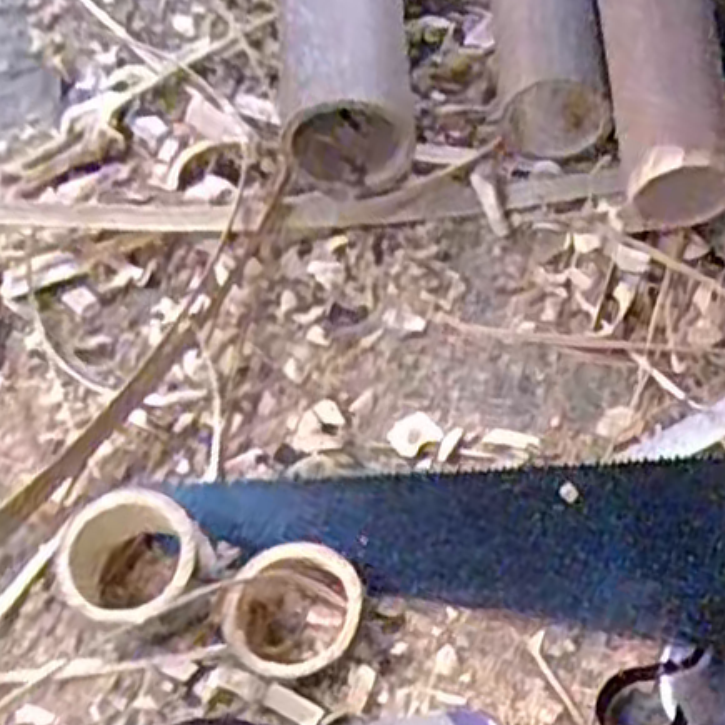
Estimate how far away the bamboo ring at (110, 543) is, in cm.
56.6
